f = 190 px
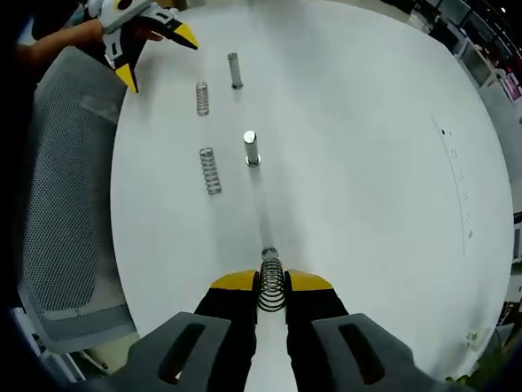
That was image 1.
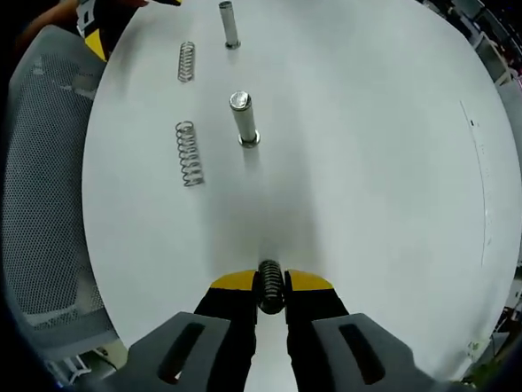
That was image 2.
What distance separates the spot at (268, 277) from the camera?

11.5 cm

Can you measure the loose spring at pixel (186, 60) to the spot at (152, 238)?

18.1 cm

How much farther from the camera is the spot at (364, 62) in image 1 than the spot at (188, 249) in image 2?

10.8 cm

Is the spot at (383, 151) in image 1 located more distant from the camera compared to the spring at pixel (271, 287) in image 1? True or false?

true

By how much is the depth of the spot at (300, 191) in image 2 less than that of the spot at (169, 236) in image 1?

5.7 cm

